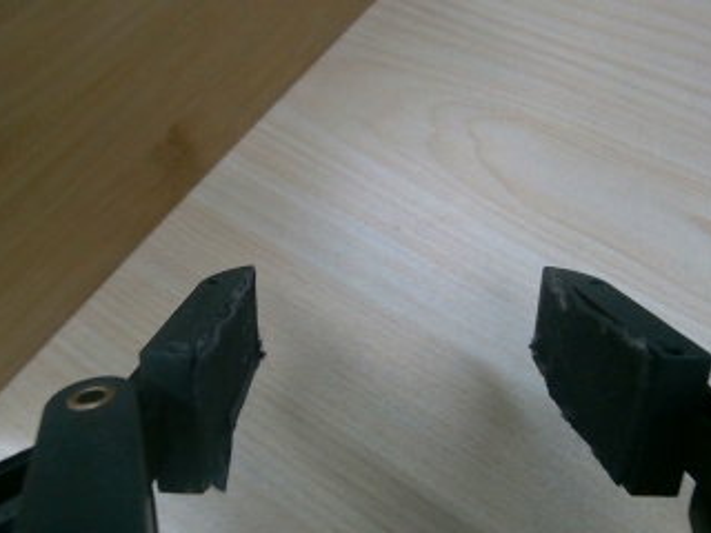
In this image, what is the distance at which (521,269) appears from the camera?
0.428 ft

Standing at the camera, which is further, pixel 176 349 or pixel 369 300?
pixel 369 300

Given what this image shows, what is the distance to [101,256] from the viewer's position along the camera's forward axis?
0.126 metres

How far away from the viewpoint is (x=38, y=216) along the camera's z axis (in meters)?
0.104

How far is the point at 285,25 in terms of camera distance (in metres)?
0.145

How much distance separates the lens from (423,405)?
0.377ft

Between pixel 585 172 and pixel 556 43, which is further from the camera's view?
pixel 556 43

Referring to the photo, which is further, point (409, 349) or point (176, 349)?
point (409, 349)

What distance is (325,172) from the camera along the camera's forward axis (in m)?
0.147

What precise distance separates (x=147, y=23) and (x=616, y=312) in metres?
0.108

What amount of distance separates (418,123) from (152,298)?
96mm

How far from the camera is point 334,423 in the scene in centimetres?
11.3

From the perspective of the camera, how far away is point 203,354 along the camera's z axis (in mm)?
66

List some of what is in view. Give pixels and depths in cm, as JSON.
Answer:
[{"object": "box wall", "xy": [52, 143], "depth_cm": 9.8}]

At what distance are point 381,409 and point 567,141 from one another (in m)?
0.101

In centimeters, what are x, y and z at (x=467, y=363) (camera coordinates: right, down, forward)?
(2.8, 2.4, 11.9)

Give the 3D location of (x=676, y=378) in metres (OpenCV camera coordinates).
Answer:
(0.042, 0.015, 0.063)
